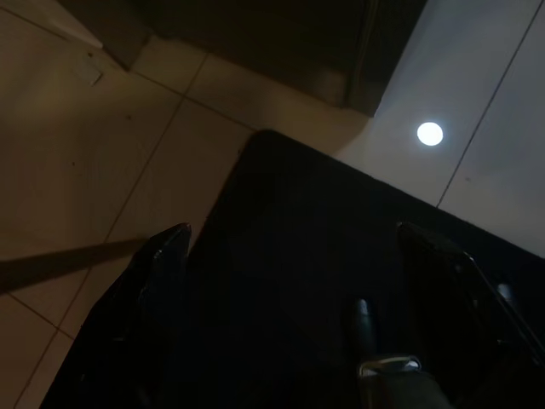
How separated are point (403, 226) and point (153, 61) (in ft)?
2.829

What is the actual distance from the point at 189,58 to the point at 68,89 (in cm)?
31.7

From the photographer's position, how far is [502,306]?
69 mm

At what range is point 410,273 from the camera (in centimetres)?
9.9

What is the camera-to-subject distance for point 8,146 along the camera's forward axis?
2.797 feet

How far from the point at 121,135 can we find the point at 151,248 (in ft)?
2.654

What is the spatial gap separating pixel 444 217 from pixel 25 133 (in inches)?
39.03

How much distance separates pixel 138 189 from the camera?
77.5 cm

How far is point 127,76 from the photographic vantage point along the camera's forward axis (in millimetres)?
824

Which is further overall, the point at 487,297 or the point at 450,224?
the point at 450,224

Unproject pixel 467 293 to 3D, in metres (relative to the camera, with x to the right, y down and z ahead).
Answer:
(0.042, 0.019, 0.072)

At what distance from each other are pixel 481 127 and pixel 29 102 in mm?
1054

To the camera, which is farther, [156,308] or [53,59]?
[53,59]

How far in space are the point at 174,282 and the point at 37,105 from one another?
0.986 meters

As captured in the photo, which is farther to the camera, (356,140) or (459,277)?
(356,140)

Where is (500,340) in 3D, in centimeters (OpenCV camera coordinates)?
(4.3, 2.5, 6.3)

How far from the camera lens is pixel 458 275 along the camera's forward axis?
0.076 metres

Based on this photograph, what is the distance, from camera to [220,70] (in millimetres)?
802

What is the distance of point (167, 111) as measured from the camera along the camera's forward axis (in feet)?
2.625

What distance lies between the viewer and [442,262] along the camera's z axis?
81mm

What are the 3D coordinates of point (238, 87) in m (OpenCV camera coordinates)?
(-0.081, -0.274, 0.792)
